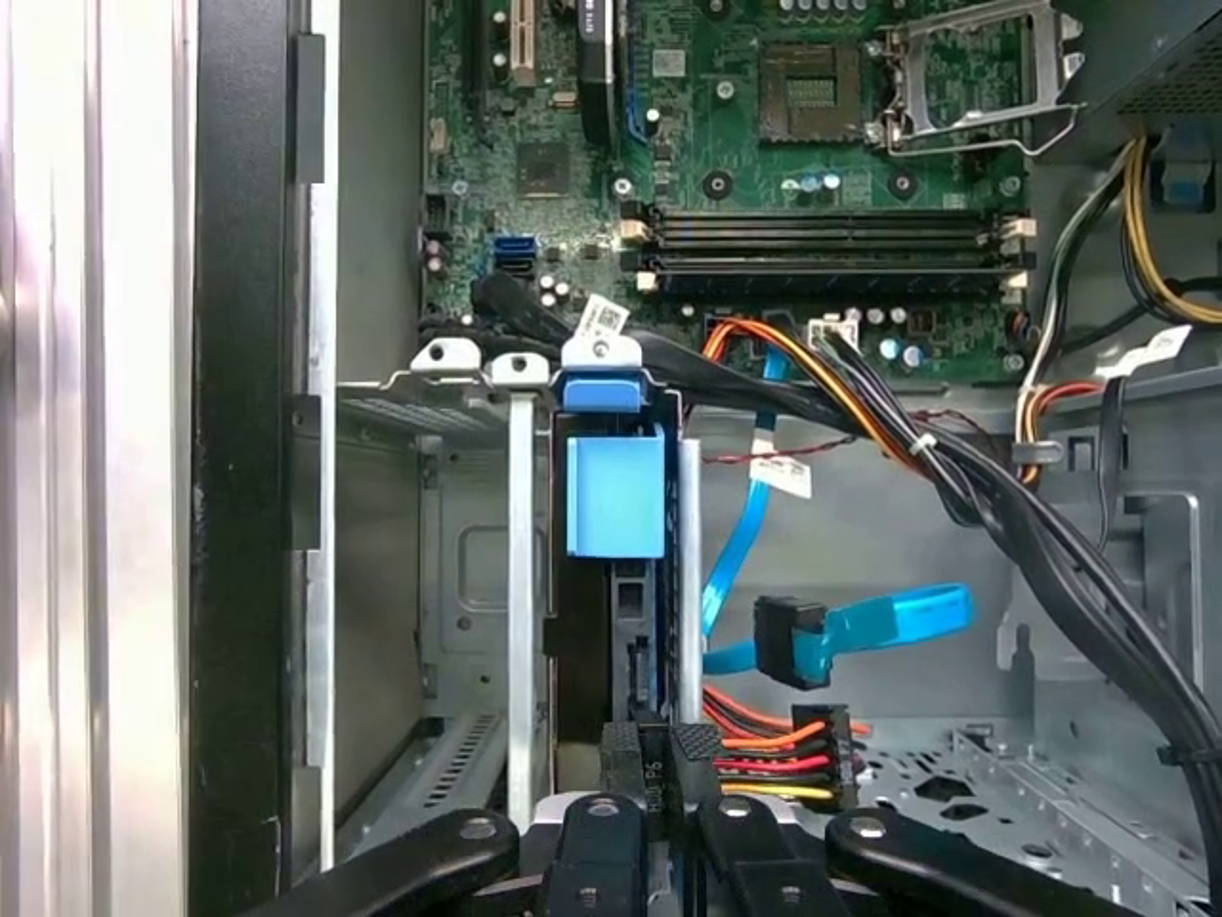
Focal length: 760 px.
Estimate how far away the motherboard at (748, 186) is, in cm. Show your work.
True size ≈ 24.3 cm
Opposite edges: (426, 178), (1025, 193)
Apparent size = sqrt((1025 - 426)^2 + (193 - 178)^2) = 599 px
Depth = focal length * true size / apparent size = 760 * 24.3 / 599 = 30.8 cm
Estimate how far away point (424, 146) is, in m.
0.308
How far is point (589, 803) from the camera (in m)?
0.116
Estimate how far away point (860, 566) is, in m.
0.321
